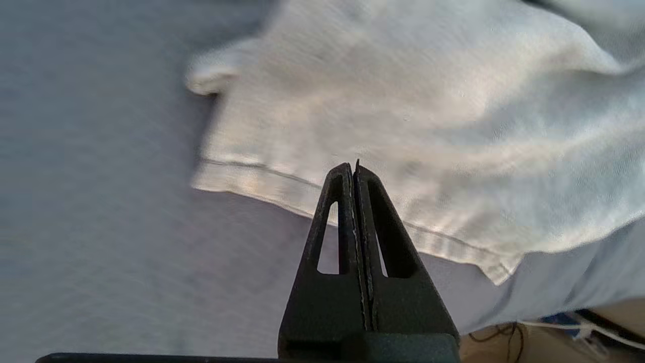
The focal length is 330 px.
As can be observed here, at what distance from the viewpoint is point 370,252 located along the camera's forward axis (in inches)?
3.46

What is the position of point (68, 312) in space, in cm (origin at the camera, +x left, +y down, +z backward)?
(12.3, 6.1, -15.7)

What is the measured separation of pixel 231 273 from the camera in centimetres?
18.6

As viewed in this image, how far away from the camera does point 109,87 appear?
0.14m

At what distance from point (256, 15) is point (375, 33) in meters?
0.06

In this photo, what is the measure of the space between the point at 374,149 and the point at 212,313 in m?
0.14

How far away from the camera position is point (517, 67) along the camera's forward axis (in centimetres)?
19.8

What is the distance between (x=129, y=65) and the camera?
141 mm

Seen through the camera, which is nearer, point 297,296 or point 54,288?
point 297,296

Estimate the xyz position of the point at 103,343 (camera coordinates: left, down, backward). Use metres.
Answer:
(0.115, 0.082, -0.169)

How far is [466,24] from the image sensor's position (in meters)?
0.18

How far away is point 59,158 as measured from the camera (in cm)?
13.7

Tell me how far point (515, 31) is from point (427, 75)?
0.06 metres

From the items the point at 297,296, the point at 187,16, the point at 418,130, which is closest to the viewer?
the point at 297,296

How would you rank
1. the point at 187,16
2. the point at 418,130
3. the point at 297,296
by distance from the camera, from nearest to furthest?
the point at 297,296
the point at 187,16
the point at 418,130

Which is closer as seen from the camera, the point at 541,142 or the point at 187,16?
the point at 187,16

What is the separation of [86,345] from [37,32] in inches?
5.82

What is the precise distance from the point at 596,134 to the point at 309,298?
0.27m

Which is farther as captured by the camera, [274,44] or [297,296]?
[274,44]

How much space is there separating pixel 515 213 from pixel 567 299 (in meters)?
0.21

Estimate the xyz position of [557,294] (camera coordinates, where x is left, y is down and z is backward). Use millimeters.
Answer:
(-251, 116, -348)

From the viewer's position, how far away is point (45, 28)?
0.13 metres

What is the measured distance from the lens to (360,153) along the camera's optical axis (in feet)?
0.63
